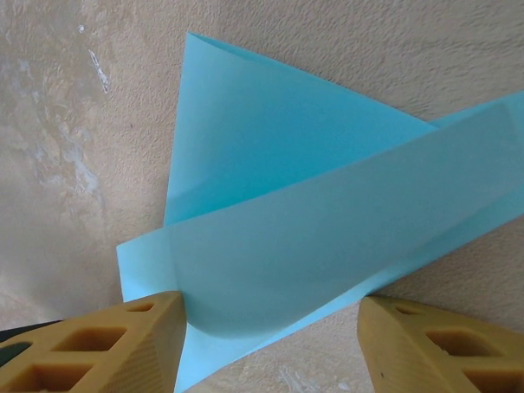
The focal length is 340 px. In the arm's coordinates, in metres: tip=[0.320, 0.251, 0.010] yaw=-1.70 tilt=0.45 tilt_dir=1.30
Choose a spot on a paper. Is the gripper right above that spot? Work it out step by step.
Paper: at (286, 202)
Going straight down, the gripper lands at: (277, 306)
Gap right in the picture ≈ 0.002 m
Gap up in the picture ≈ 0.032 m
Picture right, in the arm's axes = (cos(yaw), sin(yaw)) = (cos(-1.70), sin(-1.70)) = (-0.129, -0.992)
Picture up, in the arm's axes = (-sin(yaw), cos(yaw)) = (0.992, -0.129)
Move = gap right × picture right + gap up × picture up = 0.002 × (-0.129, -0.992) + 0.032 × (0.992, -0.129) = (0.031, -0.006) m
Target = tip + move = (0.320, 0.251) + (0.031, -0.006) = (0.351, 0.245) m
Length of the move = √(0.031² + (-0.006)²) = 0.032 m
Lined up (within 0.02 m)? 0.032 ≥ 0.02, so no
